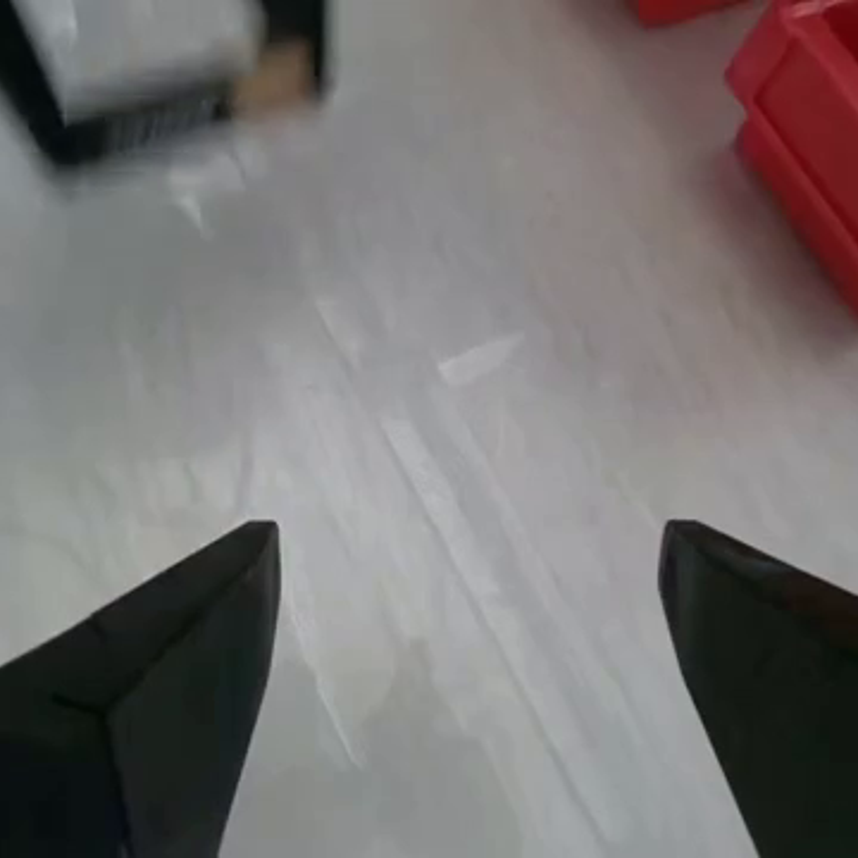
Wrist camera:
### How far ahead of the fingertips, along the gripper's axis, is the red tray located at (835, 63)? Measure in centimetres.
Approx. 12.7 centimetres.

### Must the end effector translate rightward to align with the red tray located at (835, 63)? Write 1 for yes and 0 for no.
1

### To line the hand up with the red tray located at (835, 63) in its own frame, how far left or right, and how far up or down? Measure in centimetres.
10.2 centimetres right and 7.4 centimetres up.

